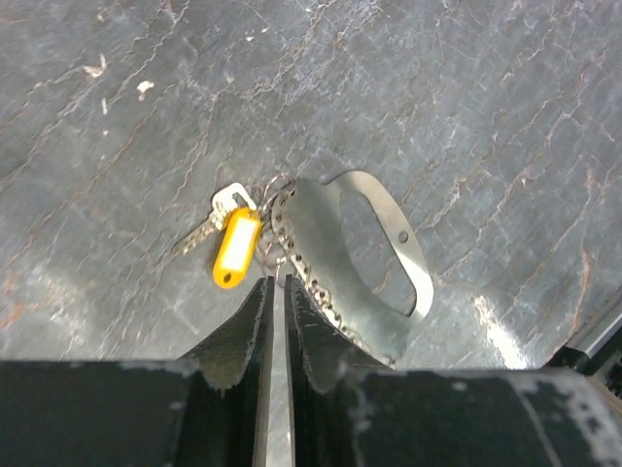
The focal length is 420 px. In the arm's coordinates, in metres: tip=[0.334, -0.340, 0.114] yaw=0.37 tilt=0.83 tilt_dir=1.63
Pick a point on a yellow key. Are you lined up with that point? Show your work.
Yellow key: at (241, 237)
Spot straight below the gripper: (225, 251)
Gap right in the image ~ 0.010 m
Gap up in the image ~ 0.008 m
Image right, in the arm's axes = (cos(yaw), sin(yaw)) = (cos(0.37), sin(0.37)) = (0.932, 0.362)
Image up, in the arm's axes = (-sin(yaw), cos(yaw)) = (-0.362, 0.932)
Move = gap right * image right + gap up * image up = 0.010 * (0.932, 0.362) + 0.008 * (-0.362, 0.932) = (0.006, 0.011) m
Target = tip + move = (0.334, -0.340) + (0.006, 0.011) = (0.340, -0.329) m
Distance to move = sqrt(0.006**2 + 0.011**2) = 0.013 m
Lined up (within 0.02 m)? 0.013 < 0.02, so yes
